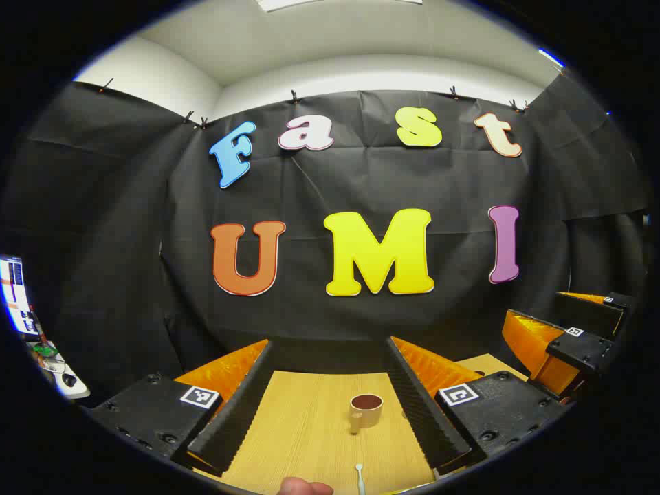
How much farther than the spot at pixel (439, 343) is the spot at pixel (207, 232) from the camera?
Approx. 141 mm

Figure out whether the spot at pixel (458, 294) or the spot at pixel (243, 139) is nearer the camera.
The spot at pixel (458, 294)

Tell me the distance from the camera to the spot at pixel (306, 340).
Approx. 626 mm

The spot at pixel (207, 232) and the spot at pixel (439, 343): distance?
Approx. 931 mm

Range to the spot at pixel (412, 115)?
Approx. 673 mm

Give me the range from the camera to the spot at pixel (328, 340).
Approx. 619 mm

